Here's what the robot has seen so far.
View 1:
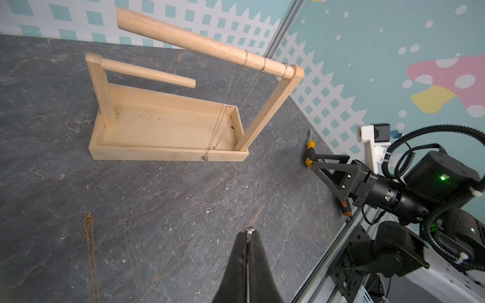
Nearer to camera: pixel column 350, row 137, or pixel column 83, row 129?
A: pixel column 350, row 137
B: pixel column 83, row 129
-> B
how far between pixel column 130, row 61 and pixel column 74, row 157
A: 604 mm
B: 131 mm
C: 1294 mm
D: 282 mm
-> D
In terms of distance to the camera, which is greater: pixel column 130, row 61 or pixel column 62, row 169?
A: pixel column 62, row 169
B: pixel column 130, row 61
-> B
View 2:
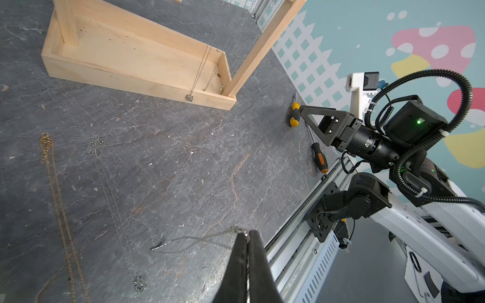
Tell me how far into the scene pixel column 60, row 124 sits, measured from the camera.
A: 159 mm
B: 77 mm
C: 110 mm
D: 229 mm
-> D
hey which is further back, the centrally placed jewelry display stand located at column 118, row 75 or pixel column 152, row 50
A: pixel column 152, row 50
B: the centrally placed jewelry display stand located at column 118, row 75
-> A
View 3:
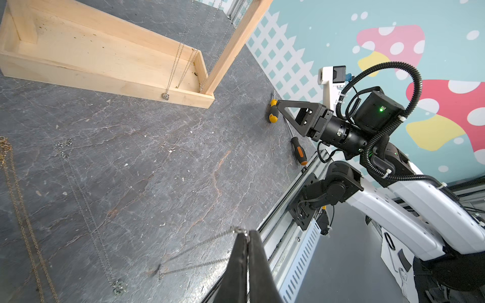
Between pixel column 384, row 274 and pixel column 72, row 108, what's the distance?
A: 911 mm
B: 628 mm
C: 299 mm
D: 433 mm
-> A
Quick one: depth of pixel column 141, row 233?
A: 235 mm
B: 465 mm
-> A
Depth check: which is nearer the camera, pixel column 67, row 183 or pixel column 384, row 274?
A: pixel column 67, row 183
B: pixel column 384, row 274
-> A
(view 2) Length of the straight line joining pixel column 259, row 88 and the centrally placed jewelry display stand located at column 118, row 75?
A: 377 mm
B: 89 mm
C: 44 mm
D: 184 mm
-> A
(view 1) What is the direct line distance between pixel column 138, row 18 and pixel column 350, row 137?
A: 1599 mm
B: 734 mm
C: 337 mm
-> B
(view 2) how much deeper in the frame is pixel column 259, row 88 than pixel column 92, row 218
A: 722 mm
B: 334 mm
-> B
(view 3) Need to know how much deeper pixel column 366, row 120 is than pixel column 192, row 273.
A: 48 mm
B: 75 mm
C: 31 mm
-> B
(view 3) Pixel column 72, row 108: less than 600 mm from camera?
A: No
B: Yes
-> B
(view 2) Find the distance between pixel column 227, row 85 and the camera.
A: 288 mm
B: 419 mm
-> B
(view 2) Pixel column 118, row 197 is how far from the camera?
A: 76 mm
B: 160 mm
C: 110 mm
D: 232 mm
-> D
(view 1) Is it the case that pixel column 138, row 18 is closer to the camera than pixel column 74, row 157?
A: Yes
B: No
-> A
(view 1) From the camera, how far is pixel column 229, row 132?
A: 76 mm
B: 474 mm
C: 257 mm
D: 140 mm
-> B
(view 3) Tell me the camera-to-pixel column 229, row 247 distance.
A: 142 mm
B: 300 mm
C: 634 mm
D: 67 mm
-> B
